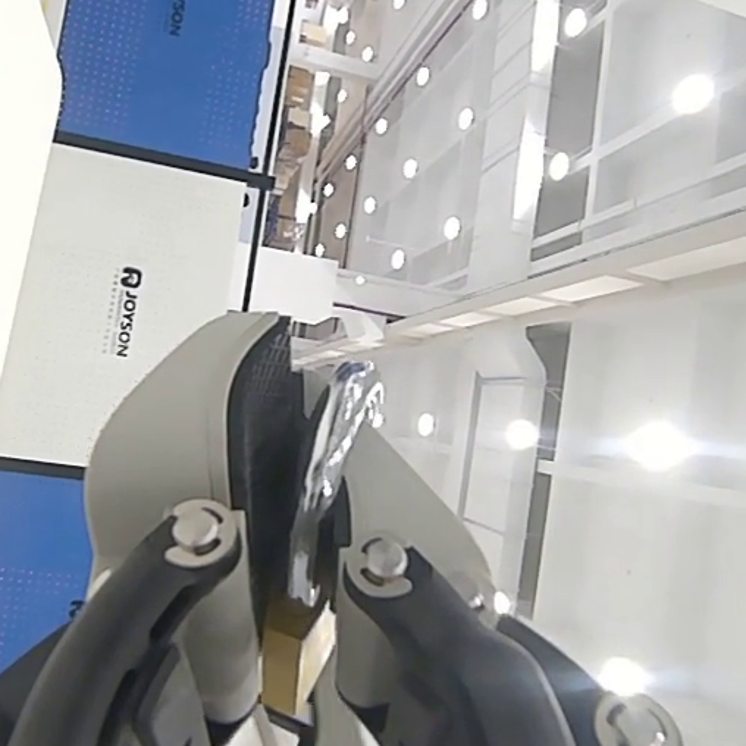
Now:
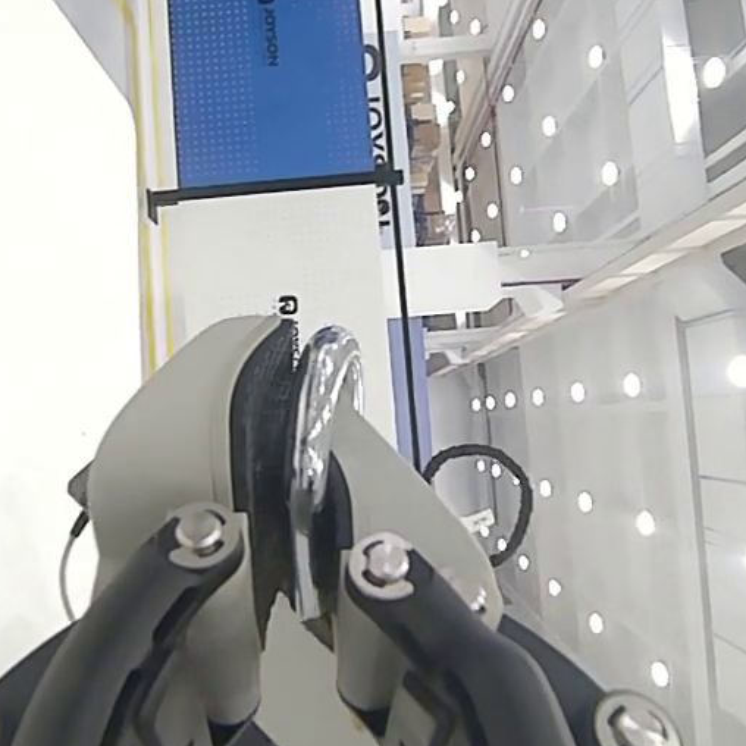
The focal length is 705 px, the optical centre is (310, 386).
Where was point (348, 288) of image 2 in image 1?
[191, 271]
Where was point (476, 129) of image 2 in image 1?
[344, 150]
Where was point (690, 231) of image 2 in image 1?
[507, 300]
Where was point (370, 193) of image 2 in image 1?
[240, 189]
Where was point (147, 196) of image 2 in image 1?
hidden
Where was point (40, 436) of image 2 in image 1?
out of view
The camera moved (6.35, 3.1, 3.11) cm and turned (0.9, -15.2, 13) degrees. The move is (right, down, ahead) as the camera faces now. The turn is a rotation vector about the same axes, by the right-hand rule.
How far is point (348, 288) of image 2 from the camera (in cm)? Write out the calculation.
Match in image 1: (191, 271)
Lens distortion: small
With the camera's turn undone = (191, 271) rotated by (-0.9, 15.2, -13) degrees = (357, 292)
Disparity in x = 357 - 348 = 9 px, too small to triangulate
Depth ≈ 313.4 cm
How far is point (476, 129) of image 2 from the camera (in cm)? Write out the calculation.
Match in image 1: (344, 150)
Lens distortion: small
With the camera's turn undone = (344, 150) rotated by (-0.9, 15.2, -13) degrees = (480, 130)
Disparity in x = 480 - 476 = 4 px, too small to triangulate
Depth ≈ 1022.2 cm
